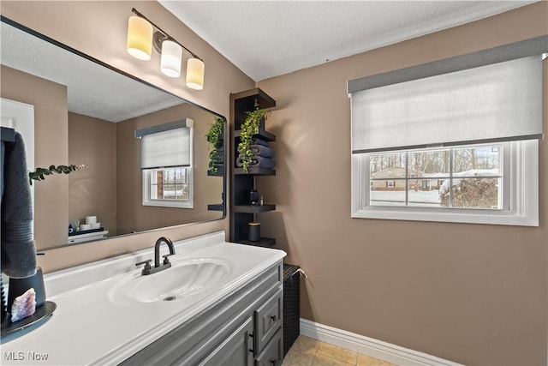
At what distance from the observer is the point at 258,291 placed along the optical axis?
123cm

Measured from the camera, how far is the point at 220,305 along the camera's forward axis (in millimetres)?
949

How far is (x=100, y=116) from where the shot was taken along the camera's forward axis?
107cm

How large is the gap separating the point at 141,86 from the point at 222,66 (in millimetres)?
782

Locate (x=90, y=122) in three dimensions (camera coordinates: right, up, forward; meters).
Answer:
(-0.85, 0.28, 1.02)

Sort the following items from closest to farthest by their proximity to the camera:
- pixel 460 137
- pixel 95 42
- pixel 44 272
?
pixel 44 272
pixel 95 42
pixel 460 137

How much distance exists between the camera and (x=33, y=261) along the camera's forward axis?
2.14ft

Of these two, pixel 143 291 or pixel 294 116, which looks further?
pixel 294 116

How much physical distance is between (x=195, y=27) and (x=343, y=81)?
3.81 feet

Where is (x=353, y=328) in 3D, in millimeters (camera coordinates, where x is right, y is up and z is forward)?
(625, -1149, 1742)

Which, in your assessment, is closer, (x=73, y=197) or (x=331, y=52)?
(x=73, y=197)

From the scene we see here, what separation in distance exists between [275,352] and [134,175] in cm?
137

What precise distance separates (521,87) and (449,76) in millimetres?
359

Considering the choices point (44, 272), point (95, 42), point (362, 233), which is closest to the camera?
point (44, 272)

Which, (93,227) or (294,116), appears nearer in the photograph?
(93,227)

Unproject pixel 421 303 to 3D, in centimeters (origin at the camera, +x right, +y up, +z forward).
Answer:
(103, -83, 154)

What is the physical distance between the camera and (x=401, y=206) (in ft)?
5.48

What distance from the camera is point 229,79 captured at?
188 centimetres

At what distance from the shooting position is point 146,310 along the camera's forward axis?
756 millimetres

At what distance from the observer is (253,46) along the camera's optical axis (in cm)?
170

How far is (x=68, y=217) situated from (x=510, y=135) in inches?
91.9

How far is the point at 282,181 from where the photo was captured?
6.64ft

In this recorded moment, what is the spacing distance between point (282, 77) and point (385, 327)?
222 cm
